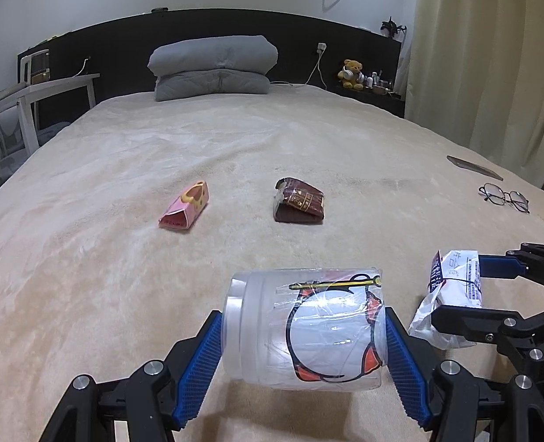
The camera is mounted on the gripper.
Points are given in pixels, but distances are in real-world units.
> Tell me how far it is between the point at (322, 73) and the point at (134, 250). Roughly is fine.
Roughly 204 centimeters
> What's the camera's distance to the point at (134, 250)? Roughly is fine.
Roughly 23 centimeters
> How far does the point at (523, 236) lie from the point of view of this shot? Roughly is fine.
Roughly 30 centimeters
